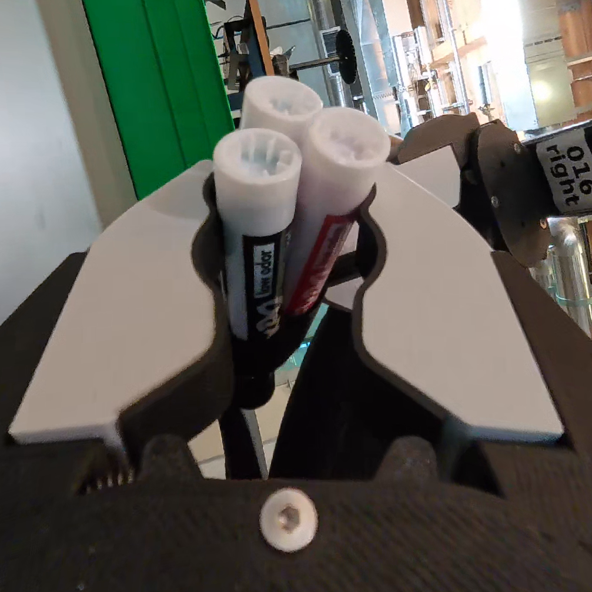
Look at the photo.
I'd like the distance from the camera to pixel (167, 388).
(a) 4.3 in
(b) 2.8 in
(b) 2.8 in
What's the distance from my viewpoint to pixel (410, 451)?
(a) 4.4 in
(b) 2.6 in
(b) 2.6 in
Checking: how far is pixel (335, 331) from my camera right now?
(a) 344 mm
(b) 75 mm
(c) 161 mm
(a) 344 mm
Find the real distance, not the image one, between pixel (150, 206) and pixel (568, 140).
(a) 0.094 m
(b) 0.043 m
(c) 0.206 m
(c) 0.206 m
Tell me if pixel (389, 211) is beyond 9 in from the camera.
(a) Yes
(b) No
(b) No
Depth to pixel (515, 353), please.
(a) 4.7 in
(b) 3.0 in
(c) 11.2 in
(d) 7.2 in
(b) 3.0 in
